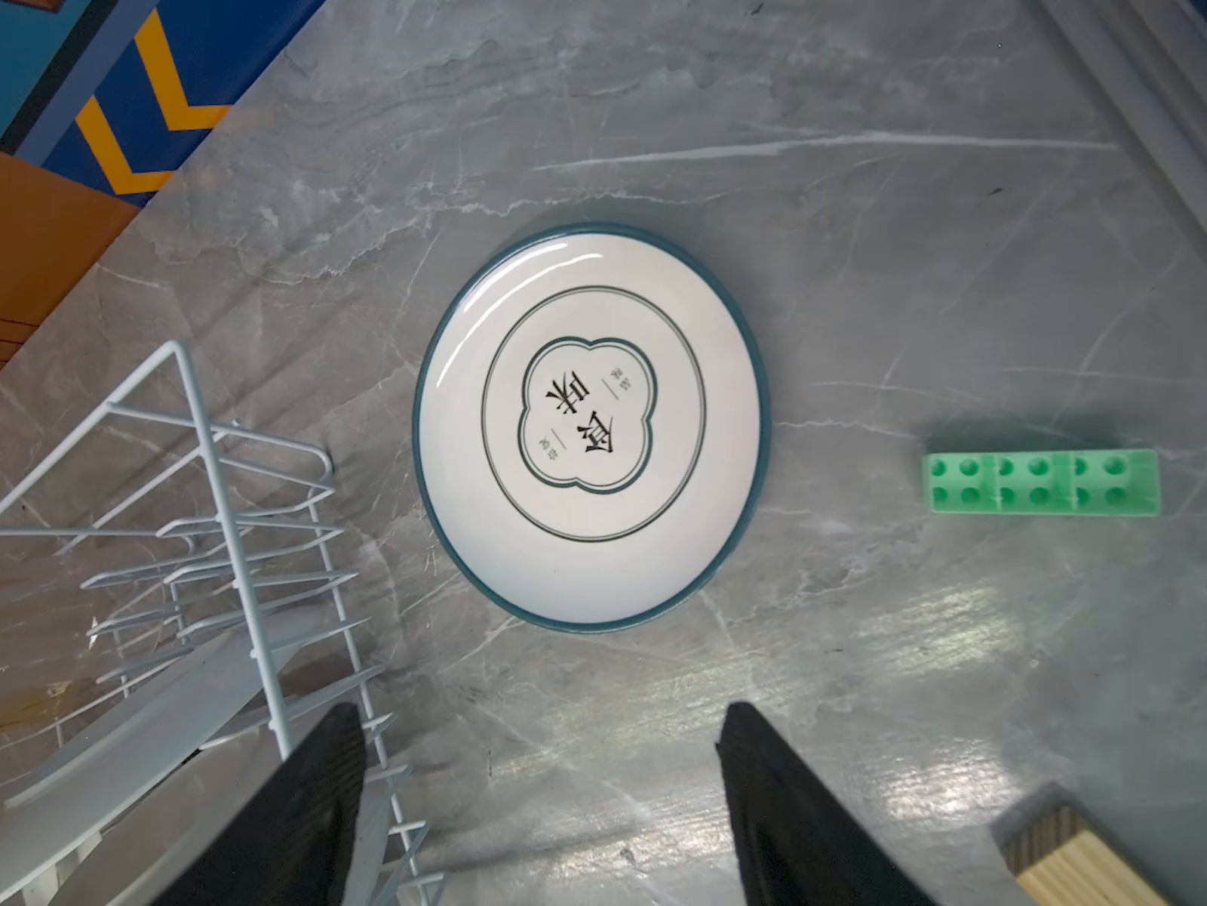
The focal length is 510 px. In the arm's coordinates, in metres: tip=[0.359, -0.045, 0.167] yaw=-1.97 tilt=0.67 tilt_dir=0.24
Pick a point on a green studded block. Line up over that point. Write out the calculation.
Green studded block: at (1043, 482)
Spot straight below the gripper: (680, 579)
Offset right in the image ≈ 0.122 m
Offset up in the image ≈ 0.041 m
Image right, in the arm's axes = (cos(yaw), sin(yaw)) = (cos(-1.97), sin(-1.97)) = (-0.389, -0.921)
Image up, in the arm's axes = (-sin(yaw), cos(yaw)) = (0.921, -0.389)
Move = offset right * image right + offset up * image up = 0.122 * (-0.389, -0.921) + 0.041 * (0.921, -0.389) = (-0.010, -0.128) m
Target = tip + move = (0.359, -0.045) + (-0.010, -0.128) = (0.349, -0.173) m
Distance to move = sqrt((-0.010)^2 + (-0.128)^2) = 0.128 m
Lined up already (within 0.02 m)? 0.128 >= 0.02, so no
